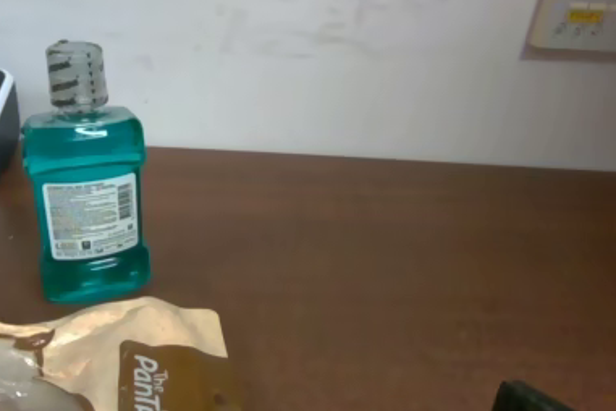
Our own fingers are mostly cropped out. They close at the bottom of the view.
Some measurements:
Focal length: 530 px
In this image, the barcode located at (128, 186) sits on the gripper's left.
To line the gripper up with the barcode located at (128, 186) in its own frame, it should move 7cm to the left and 6cm down.
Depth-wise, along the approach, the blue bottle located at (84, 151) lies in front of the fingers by 23cm.
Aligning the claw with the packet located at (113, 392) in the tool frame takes 6cm to the left and 13cm down.
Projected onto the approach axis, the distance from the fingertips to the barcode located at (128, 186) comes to 25cm.
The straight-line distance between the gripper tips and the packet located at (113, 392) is 20cm.
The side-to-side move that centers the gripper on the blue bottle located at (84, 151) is 9cm to the left.
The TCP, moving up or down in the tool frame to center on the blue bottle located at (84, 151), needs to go 3cm down.
